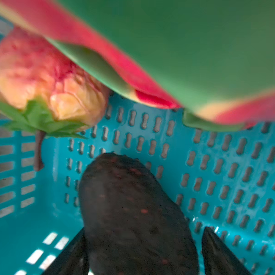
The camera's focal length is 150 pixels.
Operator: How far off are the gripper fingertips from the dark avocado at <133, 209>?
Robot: 2.7 centimeters
